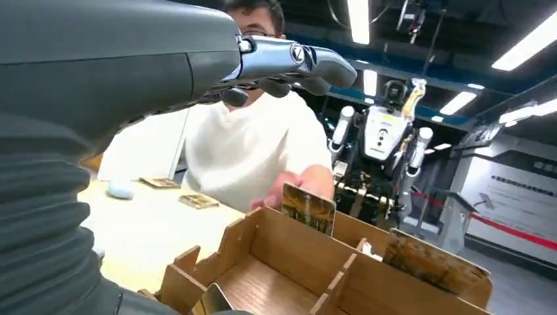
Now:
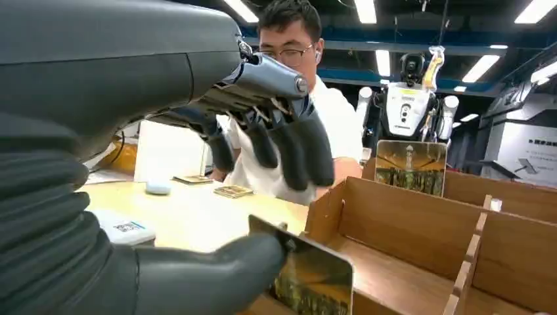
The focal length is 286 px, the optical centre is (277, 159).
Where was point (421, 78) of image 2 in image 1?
[401, 106]
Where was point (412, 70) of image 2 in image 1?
[395, 96]
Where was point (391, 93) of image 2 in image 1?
[371, 116]
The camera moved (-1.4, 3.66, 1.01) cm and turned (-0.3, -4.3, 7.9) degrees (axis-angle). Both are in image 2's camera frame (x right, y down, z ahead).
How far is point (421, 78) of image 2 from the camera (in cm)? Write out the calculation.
In image 1: (401, 106)
Lens distortion: small
Corrected for the turn = (401, 106) rotated by (0.3, 4.3, -7.9) degrees = (418, 84)
Disparity in y = 84 − 78 = 6 px, too small to triangulate
Estimated depth ≈ 189.0 cm
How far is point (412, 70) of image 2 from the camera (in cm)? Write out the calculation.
In image 1: (395, 96)
Lens distortion: small
Corrected for the turn = (395, 96) rotated by (0.3, 4.3, -7.9) degrees = (411, 75)
Disparity in y = 75 − 70 = 5 px, too small to triangulate
Estimated depth ≈ 192.7 cm
